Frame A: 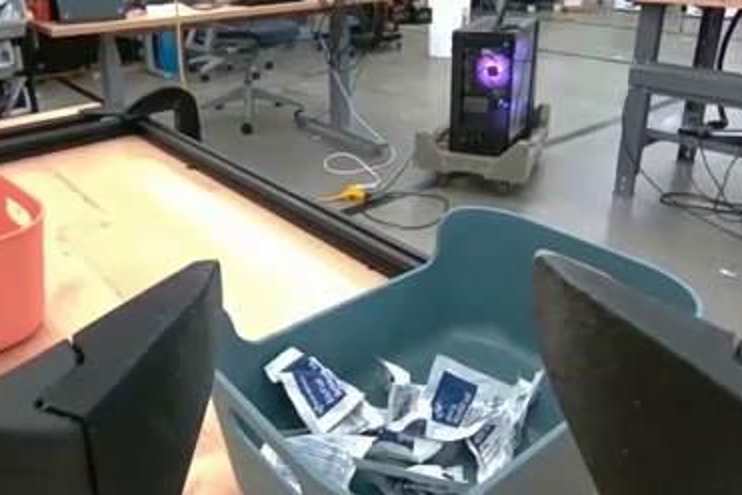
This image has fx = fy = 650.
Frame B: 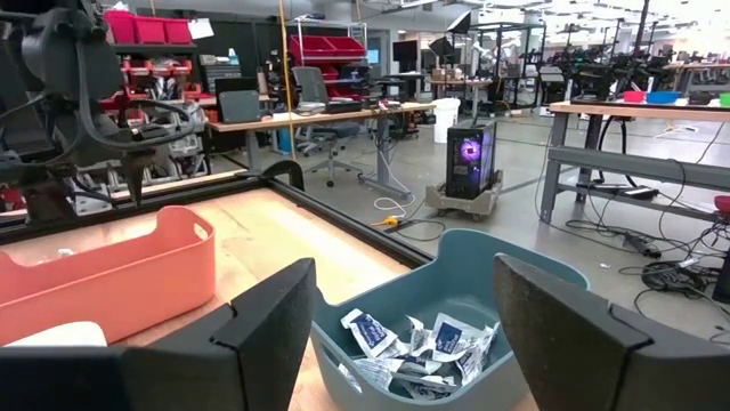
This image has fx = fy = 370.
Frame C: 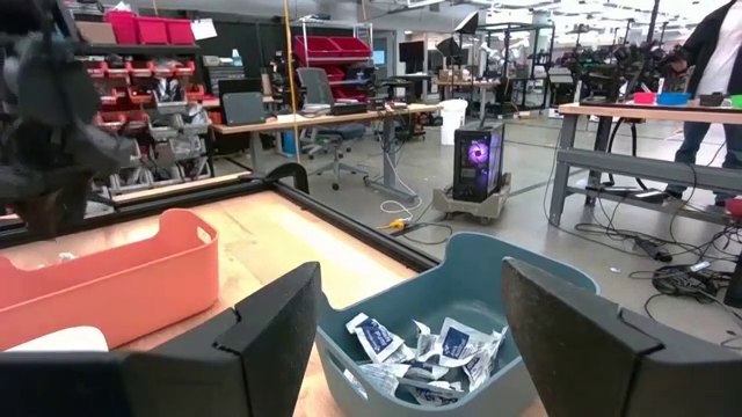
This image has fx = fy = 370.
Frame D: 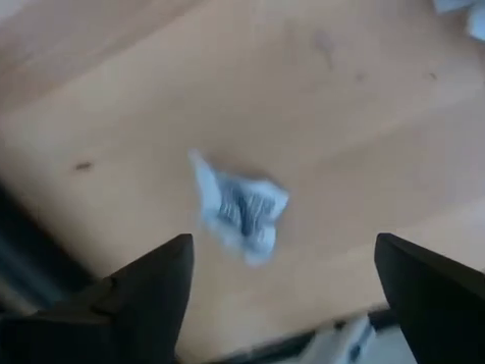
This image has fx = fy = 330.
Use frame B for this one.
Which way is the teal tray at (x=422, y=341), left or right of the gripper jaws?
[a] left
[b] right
[b]
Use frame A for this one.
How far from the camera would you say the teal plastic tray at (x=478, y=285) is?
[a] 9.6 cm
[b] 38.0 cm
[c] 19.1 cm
[b]
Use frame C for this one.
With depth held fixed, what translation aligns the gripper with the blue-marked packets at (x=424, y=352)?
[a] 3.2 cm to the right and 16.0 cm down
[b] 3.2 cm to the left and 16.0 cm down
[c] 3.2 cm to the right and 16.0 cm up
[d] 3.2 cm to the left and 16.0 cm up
[a]
